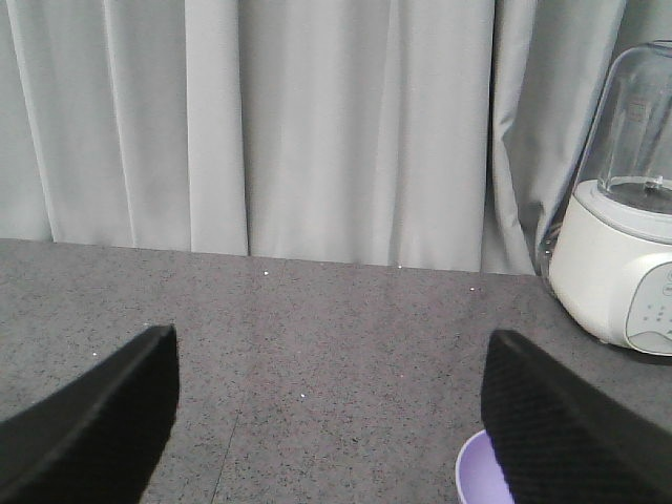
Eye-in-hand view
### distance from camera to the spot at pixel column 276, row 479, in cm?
46.9 centimetres

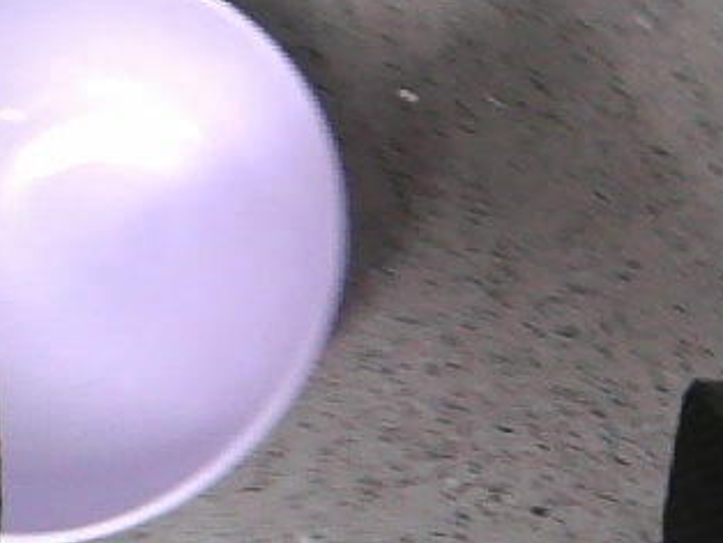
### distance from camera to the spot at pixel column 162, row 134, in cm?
26.9 centimetres

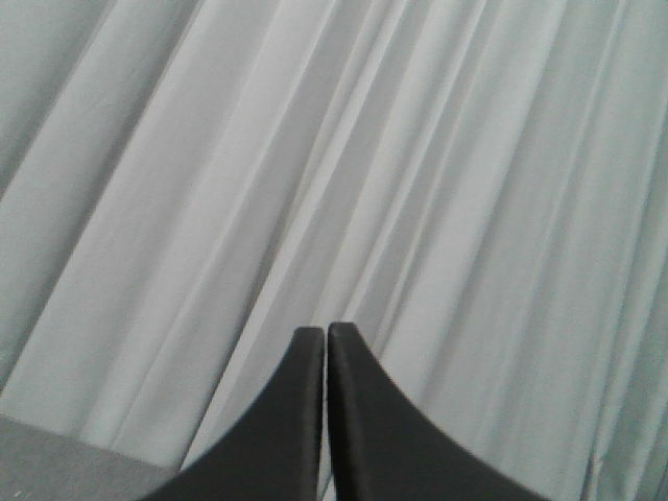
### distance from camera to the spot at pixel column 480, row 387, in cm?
91.2 centimetres

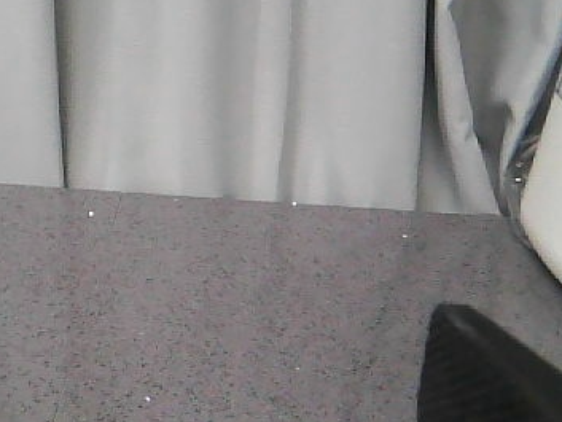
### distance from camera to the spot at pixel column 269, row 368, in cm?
60.9 centimetres

